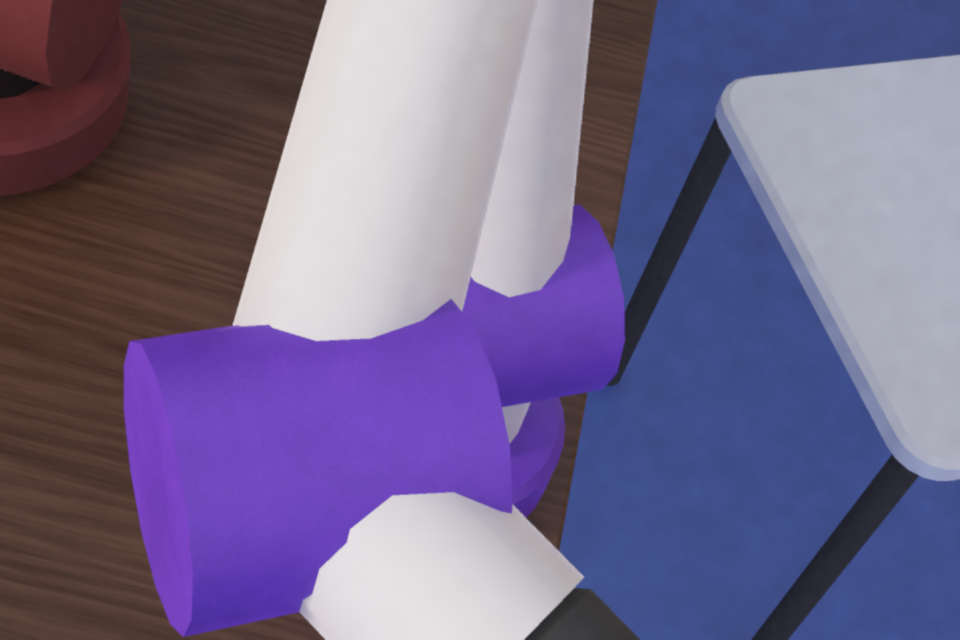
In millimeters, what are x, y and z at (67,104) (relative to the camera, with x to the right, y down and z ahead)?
(-184, -96, 756)

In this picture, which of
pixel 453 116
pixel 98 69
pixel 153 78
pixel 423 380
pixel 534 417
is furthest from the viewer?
pixel 153 78

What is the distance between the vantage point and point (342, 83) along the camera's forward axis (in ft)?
1.443

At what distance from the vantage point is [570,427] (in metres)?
0.752

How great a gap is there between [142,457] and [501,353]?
0.683 ft

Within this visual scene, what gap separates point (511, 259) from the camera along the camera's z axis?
60.7 cm

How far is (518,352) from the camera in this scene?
0.618 m

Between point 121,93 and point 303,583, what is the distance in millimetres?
425

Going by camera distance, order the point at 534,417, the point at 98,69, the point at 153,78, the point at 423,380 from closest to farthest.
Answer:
the point at 423,380 → the point at 534,417 → the point at 98,69 → the point at 153,78

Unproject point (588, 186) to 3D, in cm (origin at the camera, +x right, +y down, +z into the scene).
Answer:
(5.4, -6.6, 84.2)

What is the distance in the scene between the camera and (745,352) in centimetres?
199.5

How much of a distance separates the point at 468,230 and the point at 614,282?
0.195m

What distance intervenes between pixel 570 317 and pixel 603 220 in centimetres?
21.4

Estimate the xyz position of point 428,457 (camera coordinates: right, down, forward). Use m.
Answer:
(-0.012, 0.033, 0.405)

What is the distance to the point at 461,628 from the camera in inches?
15.62

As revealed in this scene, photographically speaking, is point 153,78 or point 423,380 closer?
point 423,380

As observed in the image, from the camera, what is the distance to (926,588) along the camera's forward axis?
6.070 feet

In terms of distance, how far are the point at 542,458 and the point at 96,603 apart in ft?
0.613

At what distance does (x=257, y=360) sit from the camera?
403 millimetres

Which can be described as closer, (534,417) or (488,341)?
(488,341)

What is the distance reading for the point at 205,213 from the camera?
0.781 meters

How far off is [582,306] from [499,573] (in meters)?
0.233

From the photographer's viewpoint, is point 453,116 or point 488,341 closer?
point 453,116
